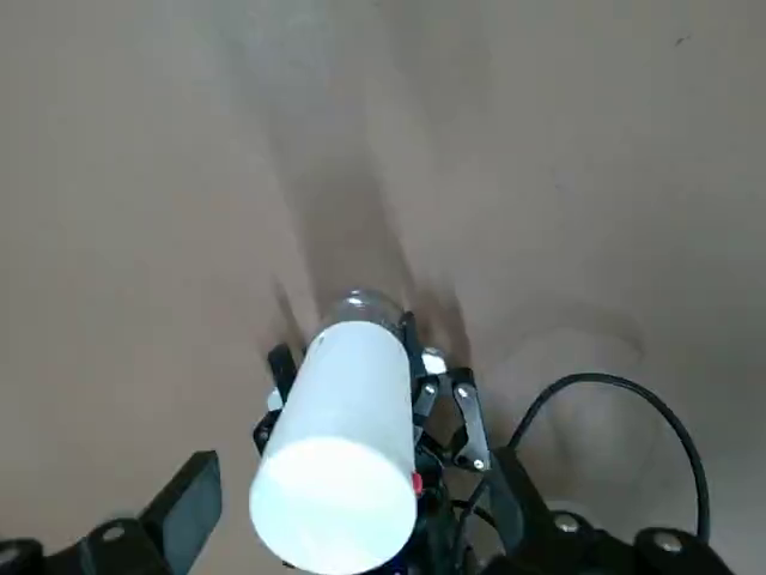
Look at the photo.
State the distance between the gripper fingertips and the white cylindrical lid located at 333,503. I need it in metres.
Around 0.02m.

